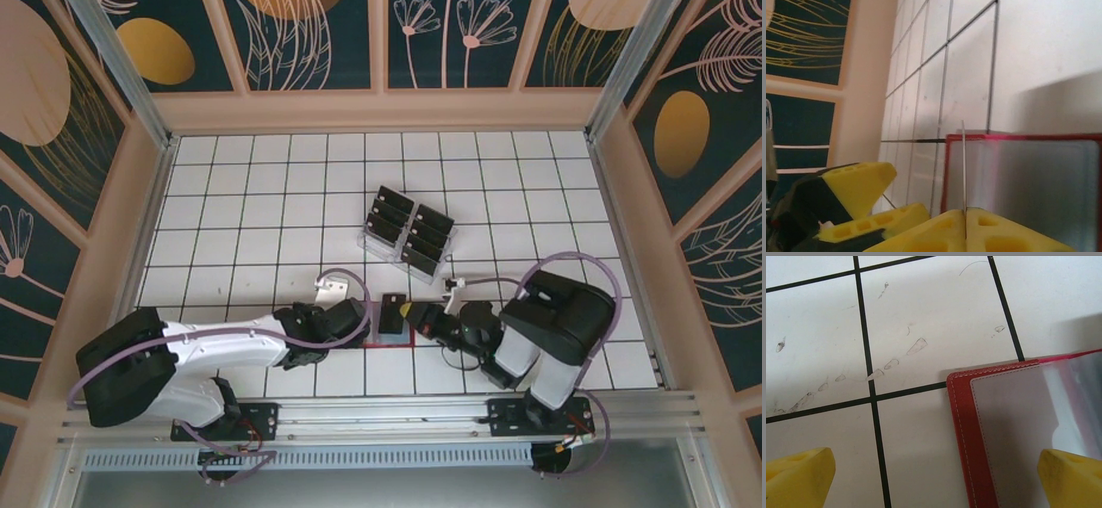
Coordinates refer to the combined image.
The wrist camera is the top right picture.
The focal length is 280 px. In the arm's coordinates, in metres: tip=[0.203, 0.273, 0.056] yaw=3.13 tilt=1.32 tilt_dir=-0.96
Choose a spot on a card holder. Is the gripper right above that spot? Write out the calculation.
Card holder: pixel (1038, 189)
Going straight down, the gripper lands at: (1071, 226)
Error right in the image ≈ -0.016 m
Error up in the image ≈ 0.017 m
Image right, in the arm's axes = (cos(yaw), sin(yaw)) = (cos(3.13), sin(3.13)) = (-1.000, 0.012)
Image up, in the arm's axes = (-sin(yaw), cos(yaw)) = (-0.012, -1.000)
Move = error right × image right + error up × image up = -0.016 × (-1.000, 0.012) + 0.017 × (-0.012, -1.000) = (0.016, -0.017) m
New position = tip + move = (0.203, 0.273) + (0.016, -0.017) = (0.219, 0.256) m
Distance to move = √(0.016² + (-0.017)²) = 0.023 m
Lined up (within 0.02 m)? 0.023 ≥ 0.02, so no
